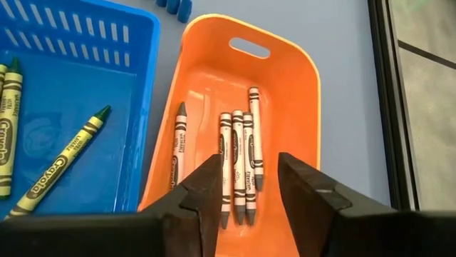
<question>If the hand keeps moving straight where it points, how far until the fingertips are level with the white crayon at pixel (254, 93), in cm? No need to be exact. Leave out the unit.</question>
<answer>11</answer>
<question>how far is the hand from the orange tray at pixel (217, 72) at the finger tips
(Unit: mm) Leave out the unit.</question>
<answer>119</answer>
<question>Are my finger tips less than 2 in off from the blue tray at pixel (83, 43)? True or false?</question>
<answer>false</answer>
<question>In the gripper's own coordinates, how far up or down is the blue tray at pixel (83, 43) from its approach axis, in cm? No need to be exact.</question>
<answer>6 up</answer>
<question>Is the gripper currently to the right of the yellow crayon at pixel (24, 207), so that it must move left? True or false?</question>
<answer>true</answer>
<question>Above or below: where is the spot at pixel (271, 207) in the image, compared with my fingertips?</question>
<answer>below</answer>
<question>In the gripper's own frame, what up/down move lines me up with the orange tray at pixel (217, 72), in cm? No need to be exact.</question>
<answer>3 up</answer>
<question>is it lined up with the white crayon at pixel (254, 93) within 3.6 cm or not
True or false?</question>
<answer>true</answer>
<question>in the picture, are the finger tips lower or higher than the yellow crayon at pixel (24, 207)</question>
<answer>higher</answer>
